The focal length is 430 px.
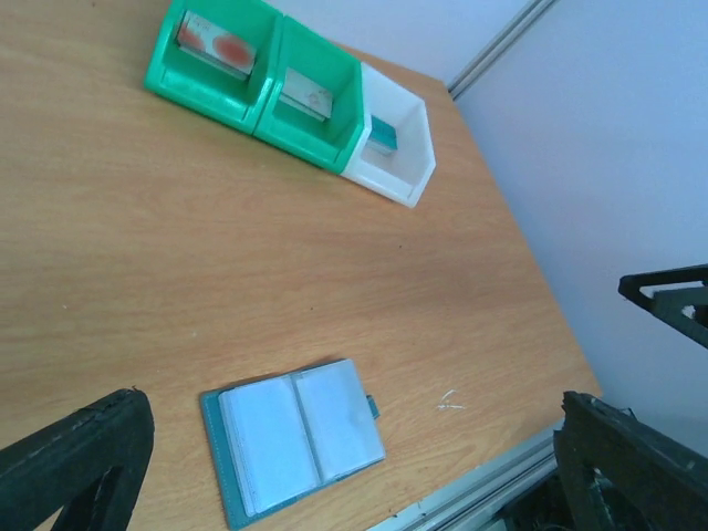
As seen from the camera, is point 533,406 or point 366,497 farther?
point 533,406

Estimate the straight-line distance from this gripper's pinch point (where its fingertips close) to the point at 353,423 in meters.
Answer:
0.322

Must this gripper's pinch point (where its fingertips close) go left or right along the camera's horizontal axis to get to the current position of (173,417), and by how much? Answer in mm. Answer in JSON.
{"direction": "left", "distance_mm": 139}

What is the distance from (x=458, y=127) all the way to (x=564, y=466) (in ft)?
2.841

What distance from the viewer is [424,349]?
1.724 ft

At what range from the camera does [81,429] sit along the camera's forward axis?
0.073m

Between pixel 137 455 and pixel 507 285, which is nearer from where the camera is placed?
pixel 137 455

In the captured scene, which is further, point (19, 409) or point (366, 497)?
point (366, 497)

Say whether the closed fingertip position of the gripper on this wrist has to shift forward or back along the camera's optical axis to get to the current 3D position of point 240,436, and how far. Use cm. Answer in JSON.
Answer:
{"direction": "forward", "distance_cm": 25.0}

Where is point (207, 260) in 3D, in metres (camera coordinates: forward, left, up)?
(0.415, 0.137, 0.002)

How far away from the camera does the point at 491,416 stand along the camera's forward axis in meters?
0.538

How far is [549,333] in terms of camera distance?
706 millimetres

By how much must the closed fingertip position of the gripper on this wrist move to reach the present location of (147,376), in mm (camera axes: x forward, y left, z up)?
(243, 160, -56)

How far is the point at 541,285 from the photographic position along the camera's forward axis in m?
0.763

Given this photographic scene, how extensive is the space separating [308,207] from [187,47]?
0.793ft

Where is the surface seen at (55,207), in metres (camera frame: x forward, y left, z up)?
(0.358, 0.246, 0.046)

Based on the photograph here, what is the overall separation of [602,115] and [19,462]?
888 mm

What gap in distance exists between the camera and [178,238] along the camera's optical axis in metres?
0.409

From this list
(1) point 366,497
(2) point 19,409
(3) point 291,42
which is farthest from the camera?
(3) point 291,42

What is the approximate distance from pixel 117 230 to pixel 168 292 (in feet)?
0.232

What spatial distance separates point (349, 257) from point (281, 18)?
1.037 ft

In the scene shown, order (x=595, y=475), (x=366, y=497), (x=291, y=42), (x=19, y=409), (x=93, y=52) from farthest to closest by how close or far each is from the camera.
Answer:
(x=291, y=42), (x=93, y=52), (x=366, y=497), (x=19, y=409), (x=595, y=475)

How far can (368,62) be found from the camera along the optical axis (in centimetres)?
80.6

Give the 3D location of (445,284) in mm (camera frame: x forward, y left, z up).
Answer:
(608, -133, -32)

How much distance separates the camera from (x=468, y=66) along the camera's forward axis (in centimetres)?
94.0

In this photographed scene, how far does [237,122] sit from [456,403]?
0.413 metres

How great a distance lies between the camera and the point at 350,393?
16.13 inches
